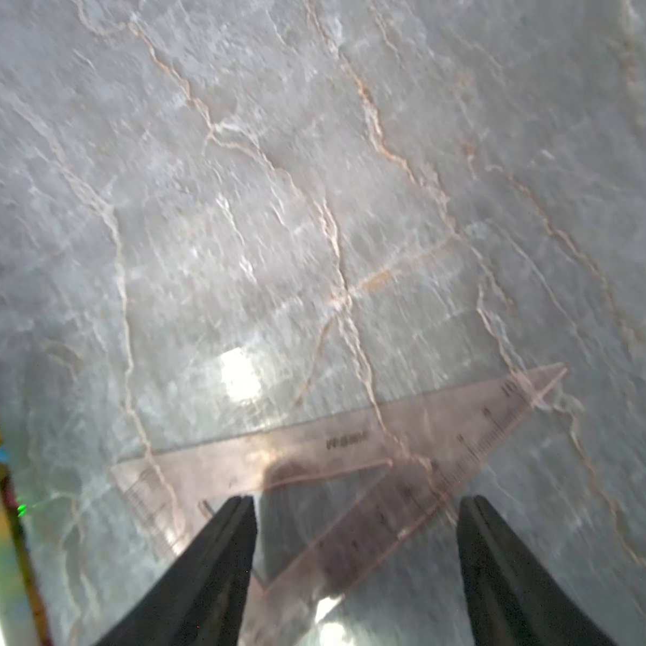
In this image, the brownish ruler at 434,434 sits on the gripper's right.
Ignoring sideways offset, the brownish ruler at 434,434 is ahead of the fingertips along the tool axis by 0.014 m.
The vertical component of the brownish ruler at 434,434's offset from the gripper axis, in the wrist image, is 0.015 m up.
